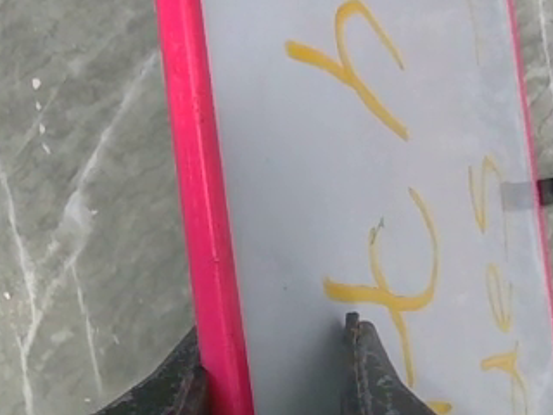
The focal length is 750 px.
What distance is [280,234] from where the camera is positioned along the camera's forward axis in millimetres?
127

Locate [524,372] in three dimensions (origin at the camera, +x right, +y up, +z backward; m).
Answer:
(0.097, -0.064, -0.282)

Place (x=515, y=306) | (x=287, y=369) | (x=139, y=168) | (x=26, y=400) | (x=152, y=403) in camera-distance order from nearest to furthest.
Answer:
1. (x=152, y=403)
2. (x=287, y=369)
3. (x=515, y=306)
4. (x=26, y=400)
5. (x=139, y=168)

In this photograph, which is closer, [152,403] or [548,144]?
[152,403]

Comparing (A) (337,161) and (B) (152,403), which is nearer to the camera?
(B) (152,403)

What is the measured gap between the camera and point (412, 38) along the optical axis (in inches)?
8.52

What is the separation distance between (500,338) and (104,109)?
0.203 metres

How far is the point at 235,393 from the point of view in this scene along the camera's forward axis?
108mm

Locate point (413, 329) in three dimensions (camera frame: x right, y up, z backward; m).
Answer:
(0.034, -0.030, -0.180)

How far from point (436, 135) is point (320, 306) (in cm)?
10.4

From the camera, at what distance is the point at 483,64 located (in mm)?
297

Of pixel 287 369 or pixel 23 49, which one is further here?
pixel 23 49

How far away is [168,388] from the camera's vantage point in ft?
0.342

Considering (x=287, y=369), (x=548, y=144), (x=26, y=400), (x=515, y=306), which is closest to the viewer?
(x=287, y=369)

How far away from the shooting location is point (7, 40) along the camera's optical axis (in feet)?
1.127

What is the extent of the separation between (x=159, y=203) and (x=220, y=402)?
248 millimetres

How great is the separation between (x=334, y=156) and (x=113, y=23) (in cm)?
23.1

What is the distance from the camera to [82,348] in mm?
335

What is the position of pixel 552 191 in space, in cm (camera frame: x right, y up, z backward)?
(14.1, 0.8, -37.5)

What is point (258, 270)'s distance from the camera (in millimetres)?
118

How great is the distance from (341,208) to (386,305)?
0.028 meters

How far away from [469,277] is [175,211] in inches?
6.36

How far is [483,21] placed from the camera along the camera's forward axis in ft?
1.015
